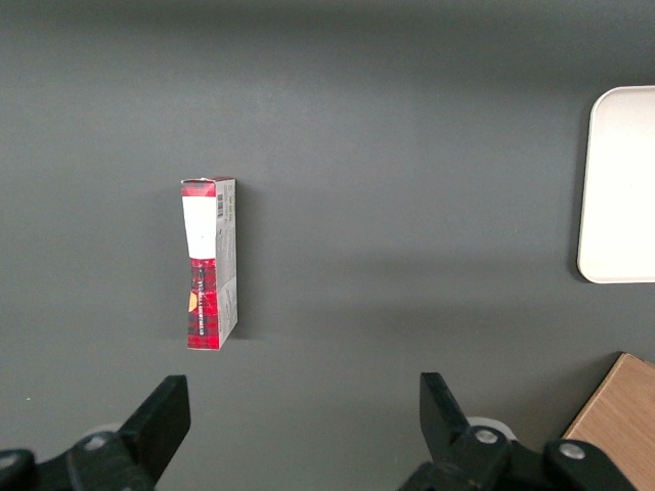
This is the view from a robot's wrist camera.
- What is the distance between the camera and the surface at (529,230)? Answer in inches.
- 21.5 inches
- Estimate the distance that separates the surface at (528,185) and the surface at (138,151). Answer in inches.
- 20.6 inches
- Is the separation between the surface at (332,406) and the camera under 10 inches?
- no
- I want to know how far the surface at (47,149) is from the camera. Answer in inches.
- 20.4 inches
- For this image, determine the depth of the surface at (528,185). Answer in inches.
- 21.0 inches
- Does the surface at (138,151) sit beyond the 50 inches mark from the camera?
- no
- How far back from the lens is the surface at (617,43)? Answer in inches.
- 19.8 inches
